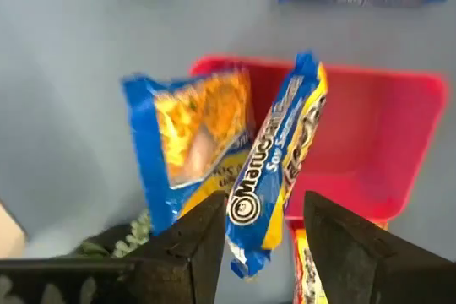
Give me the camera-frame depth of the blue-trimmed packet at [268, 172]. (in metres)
0.133
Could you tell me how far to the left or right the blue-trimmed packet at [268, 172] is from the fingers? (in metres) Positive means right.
0.004
